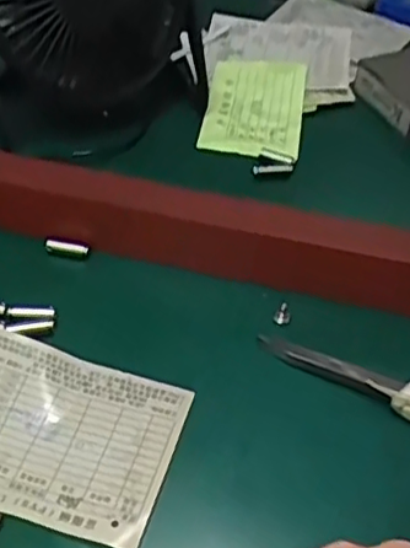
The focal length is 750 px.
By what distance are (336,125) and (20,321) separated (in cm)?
26.9

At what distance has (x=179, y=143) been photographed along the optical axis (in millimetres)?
507

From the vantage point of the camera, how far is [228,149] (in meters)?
0.509

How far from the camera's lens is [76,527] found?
30.6cm

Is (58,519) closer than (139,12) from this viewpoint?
Yes

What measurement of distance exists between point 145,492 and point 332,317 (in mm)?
149

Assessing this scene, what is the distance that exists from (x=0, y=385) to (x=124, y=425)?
6.5 centimetres

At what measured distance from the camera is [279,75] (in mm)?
555

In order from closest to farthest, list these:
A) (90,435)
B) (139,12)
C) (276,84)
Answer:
(90,435)
(139,12)
(276,84)

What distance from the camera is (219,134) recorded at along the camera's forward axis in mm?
515

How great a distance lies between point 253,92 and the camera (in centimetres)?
54.0

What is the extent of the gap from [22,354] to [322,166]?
0.271 metres

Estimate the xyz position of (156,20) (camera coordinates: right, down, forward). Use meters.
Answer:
(-0.032, -0.164, 0.498)

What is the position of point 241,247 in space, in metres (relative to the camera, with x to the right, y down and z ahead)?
(0.019, -0.014, 0.408)

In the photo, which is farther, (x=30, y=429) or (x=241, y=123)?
(x=241, y=123)

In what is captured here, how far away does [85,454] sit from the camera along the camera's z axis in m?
0.336

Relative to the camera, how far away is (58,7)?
18.98 inches

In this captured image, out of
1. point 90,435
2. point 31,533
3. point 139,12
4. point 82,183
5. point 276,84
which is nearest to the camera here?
point 31,533

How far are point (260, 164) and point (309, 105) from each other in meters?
0.081

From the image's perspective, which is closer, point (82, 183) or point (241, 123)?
point (82, 183)

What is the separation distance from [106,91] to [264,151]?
0.379 feet

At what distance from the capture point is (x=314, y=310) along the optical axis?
40.9 centimetres

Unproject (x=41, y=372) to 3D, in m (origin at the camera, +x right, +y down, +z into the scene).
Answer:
(-0.081, 0.049, 0.362)
